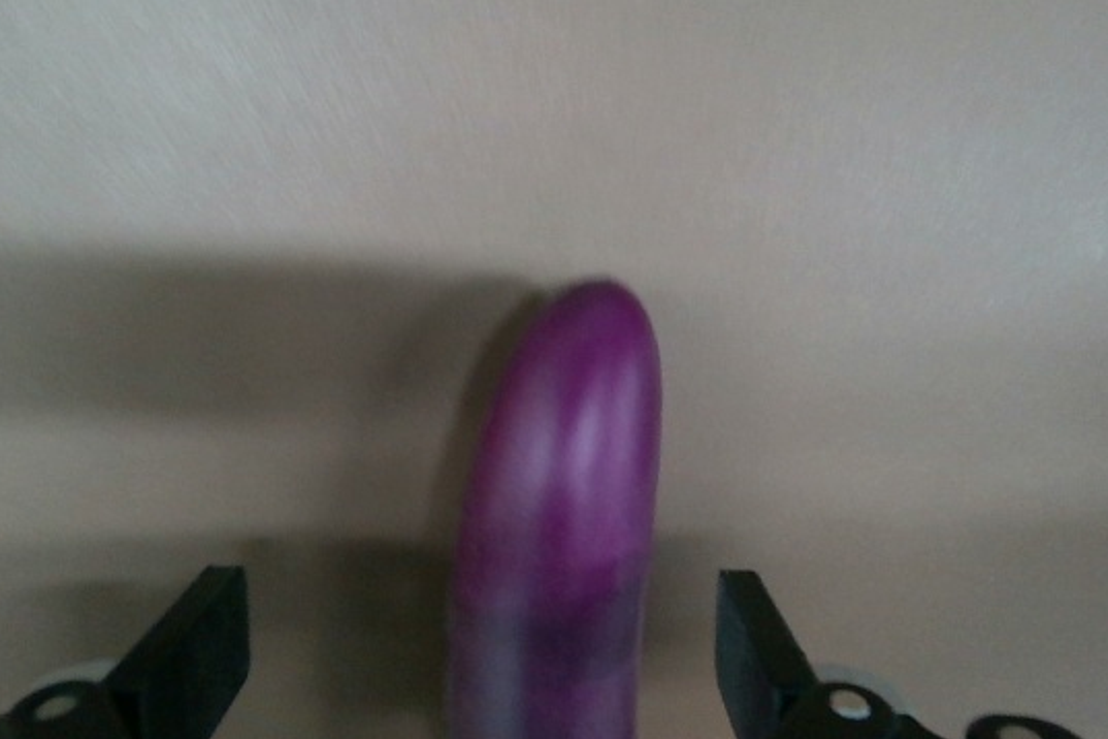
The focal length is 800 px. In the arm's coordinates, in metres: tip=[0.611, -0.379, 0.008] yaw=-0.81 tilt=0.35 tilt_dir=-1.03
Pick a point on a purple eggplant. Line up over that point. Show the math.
Purple eggplant: pixel (554, 554)
Going straight down, the gripper lands at: (484, 588)
Gap right in the picture ≈ 0.010 m
Gap up in the picture ≈ 0.013 m
Picture right, in the arm's axes = (cos(yaw), sin(yaw)) = (cos(-0.81), sin(-0.81)) = (0.689, -0.724)
Picture up, in the arm's axes = (-sin(yaw), cos(yaw)) = (0.724, 0.689)
Move = gap right × picture right + gap up × picture up = 0.010 × (0.689, -0.724) + 0.013 × (0.724, 0.689) = (0.016, 0.002) m
Target = tip + move = (0.611, -0.379) + (0.016, 0.002) = (0.627, -0.377) m
Length of the move = √(0.016² + 0.002²) = 0.016 m
Lined up before moving (within 0.02 m)? 0.016 < 0.02, so yes
